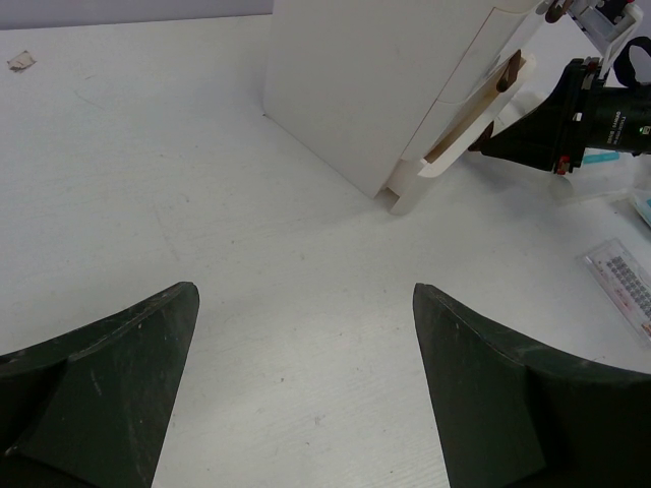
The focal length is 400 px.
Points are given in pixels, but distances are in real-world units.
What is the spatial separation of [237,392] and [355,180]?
0.245 metres

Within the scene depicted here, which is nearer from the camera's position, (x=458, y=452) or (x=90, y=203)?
(x=458, y=452)

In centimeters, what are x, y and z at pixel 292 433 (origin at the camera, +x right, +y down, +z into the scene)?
(-2.1, 15.4, 32.9)

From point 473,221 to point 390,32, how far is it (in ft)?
0.804

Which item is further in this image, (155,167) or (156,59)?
(156,59)

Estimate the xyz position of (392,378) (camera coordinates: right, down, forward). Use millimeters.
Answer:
(68, 119, 364)

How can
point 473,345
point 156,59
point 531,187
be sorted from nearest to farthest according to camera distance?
point 473,345 < point 156,59 < point 531,187

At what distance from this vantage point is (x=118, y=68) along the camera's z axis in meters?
0.450

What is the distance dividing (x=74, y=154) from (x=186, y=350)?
1.141 feet

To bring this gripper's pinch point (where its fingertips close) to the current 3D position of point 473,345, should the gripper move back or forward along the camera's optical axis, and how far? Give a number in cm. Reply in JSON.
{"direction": "back", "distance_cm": 5.7}

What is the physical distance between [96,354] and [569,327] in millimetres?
467

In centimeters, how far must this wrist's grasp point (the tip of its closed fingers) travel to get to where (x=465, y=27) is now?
21.4

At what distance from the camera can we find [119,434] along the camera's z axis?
9.4 cm

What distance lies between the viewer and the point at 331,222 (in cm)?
42.0

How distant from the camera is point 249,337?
355mm

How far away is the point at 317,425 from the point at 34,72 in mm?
466

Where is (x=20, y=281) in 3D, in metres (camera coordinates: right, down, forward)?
(-0.254, 0.028, 0.338)

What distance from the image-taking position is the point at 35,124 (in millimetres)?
401

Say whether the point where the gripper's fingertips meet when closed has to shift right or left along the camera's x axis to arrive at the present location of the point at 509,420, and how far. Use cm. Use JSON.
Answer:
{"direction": "right", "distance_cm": 4.2}

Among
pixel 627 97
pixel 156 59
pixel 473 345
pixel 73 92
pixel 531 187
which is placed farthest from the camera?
pixel 531 187

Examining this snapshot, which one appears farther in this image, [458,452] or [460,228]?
[460,228]

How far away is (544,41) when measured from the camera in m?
0.636

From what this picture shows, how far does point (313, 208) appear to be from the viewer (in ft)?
1.387

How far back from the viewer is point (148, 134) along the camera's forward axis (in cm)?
42.1

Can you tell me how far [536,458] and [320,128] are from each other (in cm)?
37.9

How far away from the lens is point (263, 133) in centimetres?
45.1

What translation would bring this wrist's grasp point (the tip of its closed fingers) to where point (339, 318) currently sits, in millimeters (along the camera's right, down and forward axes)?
(26, 50, 229)
